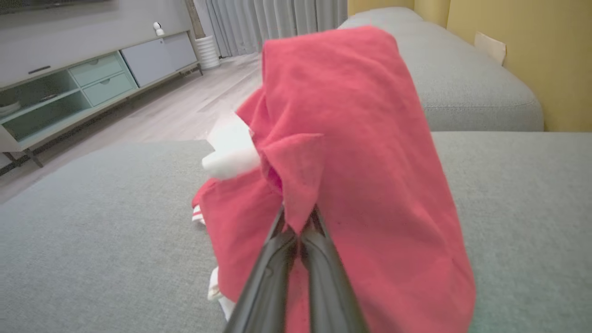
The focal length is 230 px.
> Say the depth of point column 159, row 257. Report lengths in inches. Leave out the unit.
7.3
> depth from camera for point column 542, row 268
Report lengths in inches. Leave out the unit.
5.1
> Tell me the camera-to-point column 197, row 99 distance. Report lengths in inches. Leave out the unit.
77.1
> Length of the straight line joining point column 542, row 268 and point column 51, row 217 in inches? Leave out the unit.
18.4
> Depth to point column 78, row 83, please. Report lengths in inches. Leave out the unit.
61.5
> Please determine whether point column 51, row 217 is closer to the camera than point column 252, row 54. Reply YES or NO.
YES.
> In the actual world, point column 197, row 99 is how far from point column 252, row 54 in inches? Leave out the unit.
75.8
